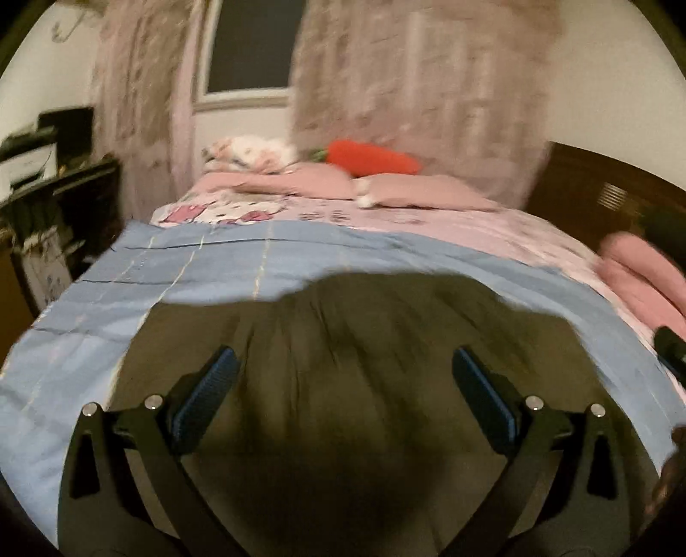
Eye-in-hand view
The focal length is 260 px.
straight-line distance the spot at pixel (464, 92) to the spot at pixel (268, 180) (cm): 117
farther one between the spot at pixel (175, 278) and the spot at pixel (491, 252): spot at pixel (491, 252)
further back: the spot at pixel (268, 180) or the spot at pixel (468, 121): spot at pixel (468, 121)
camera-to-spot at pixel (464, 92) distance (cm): 110
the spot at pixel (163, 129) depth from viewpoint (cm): 99
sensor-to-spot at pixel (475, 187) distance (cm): 138
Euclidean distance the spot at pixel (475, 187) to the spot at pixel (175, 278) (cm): 155
